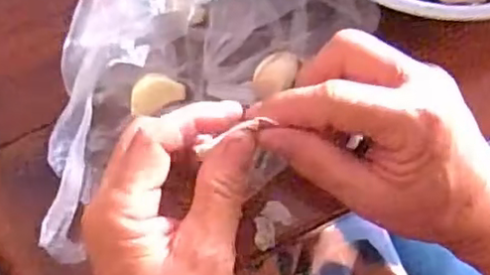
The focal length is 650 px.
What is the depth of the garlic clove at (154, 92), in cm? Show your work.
Edge pixels: (130, 96), (186, 96)
True size ≈ 3.2 cm
Apparent size = 186 - 130 = 56 px
Distance = focal length × true size / apparent size = 650 × 3.2 / 56 = 37.1 cm
